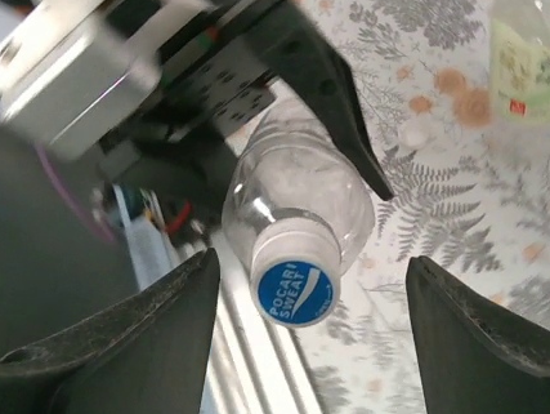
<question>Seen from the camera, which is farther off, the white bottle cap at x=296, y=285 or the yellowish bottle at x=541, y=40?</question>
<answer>The yellowish bottle.</answer>
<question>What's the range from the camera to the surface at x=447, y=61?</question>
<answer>51.5 centimetres.</answer>
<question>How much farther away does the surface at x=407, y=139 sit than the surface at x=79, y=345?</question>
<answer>41.0 centimetres.</answer>
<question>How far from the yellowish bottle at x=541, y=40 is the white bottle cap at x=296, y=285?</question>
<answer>24.9 centimetres.</answer>
